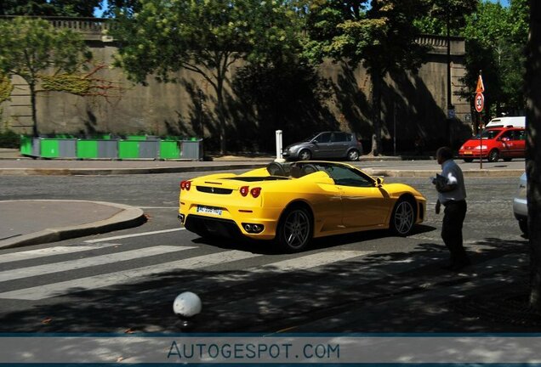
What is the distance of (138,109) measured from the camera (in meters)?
37.3

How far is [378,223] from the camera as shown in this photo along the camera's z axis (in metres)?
9.88

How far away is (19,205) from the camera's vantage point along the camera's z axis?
12.6 metres

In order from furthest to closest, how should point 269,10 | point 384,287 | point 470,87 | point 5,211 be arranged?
point 470,87, point 269,10, point 5,211, point 384,287

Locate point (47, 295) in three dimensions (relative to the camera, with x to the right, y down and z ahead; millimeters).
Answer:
(-2322, 1163, 6391)

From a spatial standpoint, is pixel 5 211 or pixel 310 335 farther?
pixel 5 211

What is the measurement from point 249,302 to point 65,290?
2.04m

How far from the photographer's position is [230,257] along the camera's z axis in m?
8.40

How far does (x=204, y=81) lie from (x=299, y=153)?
30.7 ft

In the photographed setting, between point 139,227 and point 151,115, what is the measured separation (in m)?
27.3

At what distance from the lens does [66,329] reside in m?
5.26

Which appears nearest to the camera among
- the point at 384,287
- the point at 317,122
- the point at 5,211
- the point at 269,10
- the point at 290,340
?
the point at 290,340

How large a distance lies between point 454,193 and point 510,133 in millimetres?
23968

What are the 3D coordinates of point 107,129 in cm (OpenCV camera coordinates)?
(-973, -323, 3669)

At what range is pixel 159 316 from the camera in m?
5.63

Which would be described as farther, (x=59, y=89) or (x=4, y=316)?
(x=59, y=89)

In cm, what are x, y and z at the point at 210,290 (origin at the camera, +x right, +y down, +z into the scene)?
(-65, 115, 662)

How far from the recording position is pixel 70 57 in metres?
32.1

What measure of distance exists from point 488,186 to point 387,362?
574 inches

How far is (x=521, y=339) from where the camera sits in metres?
4.80

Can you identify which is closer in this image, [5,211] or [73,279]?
[73,279]

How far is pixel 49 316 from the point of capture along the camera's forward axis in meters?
5.63

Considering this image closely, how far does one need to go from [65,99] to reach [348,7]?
56.7 feet
